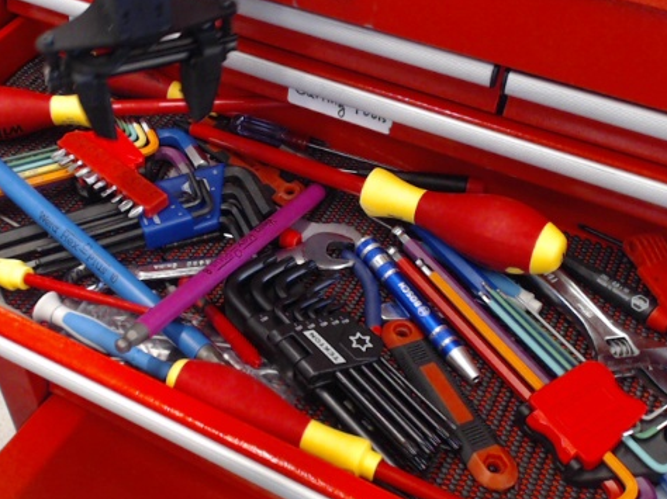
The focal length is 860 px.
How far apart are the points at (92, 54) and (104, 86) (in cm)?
2.0
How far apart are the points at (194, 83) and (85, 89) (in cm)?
6.2
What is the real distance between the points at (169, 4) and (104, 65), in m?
0.048
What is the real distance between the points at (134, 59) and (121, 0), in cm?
4.3
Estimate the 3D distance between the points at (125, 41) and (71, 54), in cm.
3.0
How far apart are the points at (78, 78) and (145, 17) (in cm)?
4.6
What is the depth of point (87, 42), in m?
0.414
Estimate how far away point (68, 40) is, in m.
0.415
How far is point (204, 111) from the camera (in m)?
0.473
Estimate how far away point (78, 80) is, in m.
0.422
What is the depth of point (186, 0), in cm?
43.8
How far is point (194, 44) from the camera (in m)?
0.445
